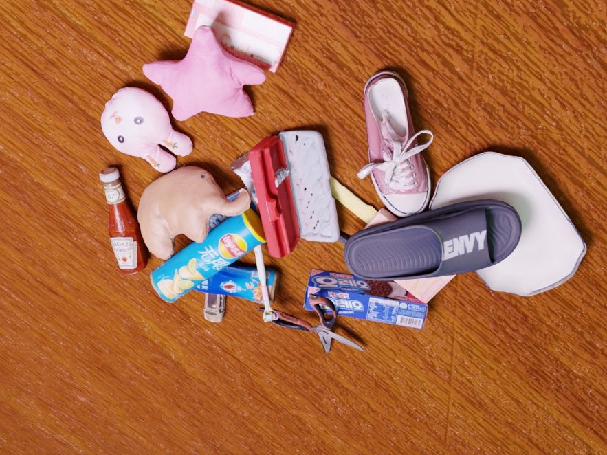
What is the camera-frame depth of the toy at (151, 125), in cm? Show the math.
Edges: (108, 100), (175, 167)
Actual size parallel to the image plane ≈ 15.8 cm
Size in the image = √((175 - 108)² + (167 - 100)²) = 95 px
Focal length ≈ 630 px
Depth = focal length · actual size / size in the image = 630 · 15.8 / 95 = 104.8 cm
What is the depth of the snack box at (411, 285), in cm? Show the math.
Edges: (368, 222), (438, 292)
Actual size parallel to the image plane ≈ 16.2 cm
Size in the image = √((438 - 368)² + (292 - 222)²) = 99 px
Depth = focal length · actual size / size in the image = 630 · 16.2 / 99 = 103.1 cm
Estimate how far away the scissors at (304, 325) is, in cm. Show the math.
Edges: (264, 313), (363, 349)
Actual size parallel to the image plane ≈ 19.0 cm
Size in the image = √((363 - 264)² + (349 - 313)²) = 105 px
Depth = focal length · actual size / size in the image = 630 · 19.0 / 105 = 114.0 cm
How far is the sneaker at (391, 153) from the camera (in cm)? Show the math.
Edges: (399, 74), (393, 214)
Actual size parallel to the image plane ≈ 20.9 cm
Size in the image = √((399 - 393)² + (214 - 74)²) = 140 px
Depth = focal length · actual size / size in the image = 630 · 20.9 / 140 = 94.0 cm
